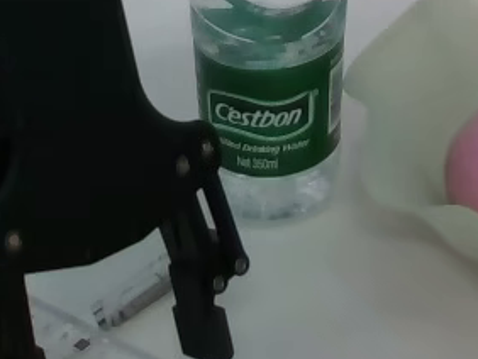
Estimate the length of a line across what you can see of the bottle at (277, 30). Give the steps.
Actual size ≈ 5.7 cm
Opposite edges: (192, 30), (344, 30)
Apparent size = 344 - 192 = 152 px
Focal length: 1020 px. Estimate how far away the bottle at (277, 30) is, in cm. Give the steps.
Distance from the camera = focal length × actual size / apparent size = 1020 × 5.7 / 152 = 38.2 cm
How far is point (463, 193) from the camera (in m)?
0.393
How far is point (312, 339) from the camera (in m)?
0.394
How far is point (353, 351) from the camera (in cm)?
38.8
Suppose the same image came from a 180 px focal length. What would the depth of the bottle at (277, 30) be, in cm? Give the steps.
Distance from the camera = focal length × actual size / apparent size = 180 × 5.7 / 152 = 6.8 cm
